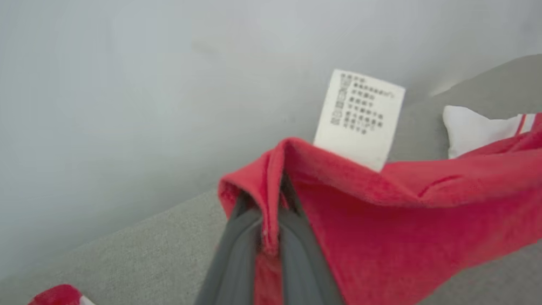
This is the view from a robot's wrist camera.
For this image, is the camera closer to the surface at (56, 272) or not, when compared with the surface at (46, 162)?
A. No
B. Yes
B. Yes

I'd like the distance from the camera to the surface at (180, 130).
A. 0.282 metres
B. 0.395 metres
B. 0.395 metres

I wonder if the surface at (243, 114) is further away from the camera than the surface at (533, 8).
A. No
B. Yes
A. No

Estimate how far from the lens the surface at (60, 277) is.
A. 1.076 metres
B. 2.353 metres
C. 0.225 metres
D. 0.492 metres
C. 0.225 metres

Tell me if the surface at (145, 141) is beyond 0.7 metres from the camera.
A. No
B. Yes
A. No

